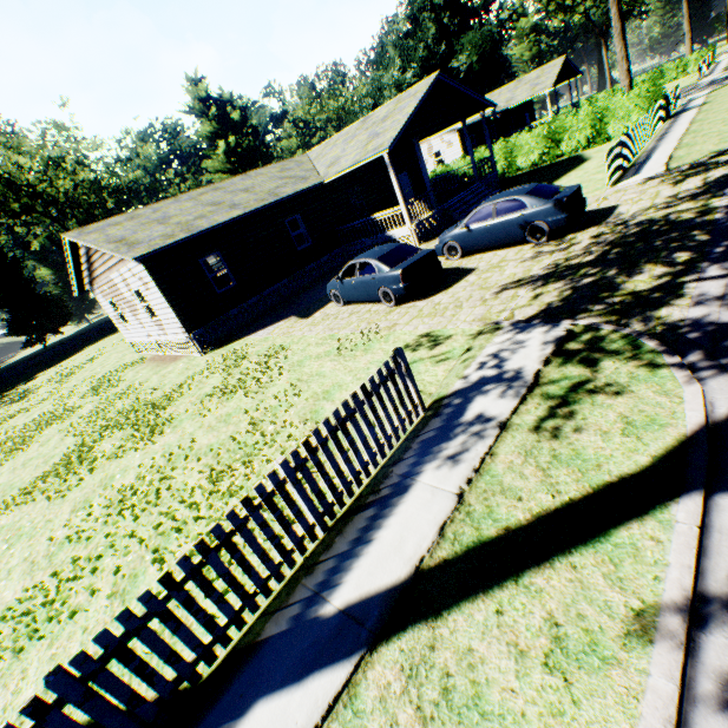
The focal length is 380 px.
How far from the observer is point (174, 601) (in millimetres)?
4991

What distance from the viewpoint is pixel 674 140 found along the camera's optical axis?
16.3 meters

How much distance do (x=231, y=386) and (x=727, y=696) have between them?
11114 mm

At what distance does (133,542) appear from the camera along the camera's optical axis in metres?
6.48

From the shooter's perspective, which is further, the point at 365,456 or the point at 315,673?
the point at 365,456

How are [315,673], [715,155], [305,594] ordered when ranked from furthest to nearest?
[715,155] → [305,594] → [315,673]

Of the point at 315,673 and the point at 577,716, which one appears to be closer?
the point at 577,716

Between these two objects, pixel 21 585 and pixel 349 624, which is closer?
pixel 349 624

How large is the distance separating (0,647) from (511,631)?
7.18 meters

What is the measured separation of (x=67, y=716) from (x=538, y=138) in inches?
1252

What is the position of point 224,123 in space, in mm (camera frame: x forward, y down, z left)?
(54080, -34305, 19810)

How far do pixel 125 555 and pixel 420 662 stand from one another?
5.37 meters

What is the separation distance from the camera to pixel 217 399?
36.1 feet

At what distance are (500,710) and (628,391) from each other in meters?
3.94

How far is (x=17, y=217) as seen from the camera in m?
42.2

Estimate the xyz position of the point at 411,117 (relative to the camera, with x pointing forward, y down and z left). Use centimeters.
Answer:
(1703, -1109, -213)

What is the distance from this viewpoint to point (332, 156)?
68.9ft

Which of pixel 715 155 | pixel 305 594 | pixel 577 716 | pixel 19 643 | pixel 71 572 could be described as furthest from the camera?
pixel 715 155

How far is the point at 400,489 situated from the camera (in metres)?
5.00

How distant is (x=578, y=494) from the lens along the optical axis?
155 inches

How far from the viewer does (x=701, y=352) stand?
5.11 meters

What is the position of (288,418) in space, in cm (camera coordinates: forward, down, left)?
(823, 118, 164)

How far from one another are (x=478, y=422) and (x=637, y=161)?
17.0 meters
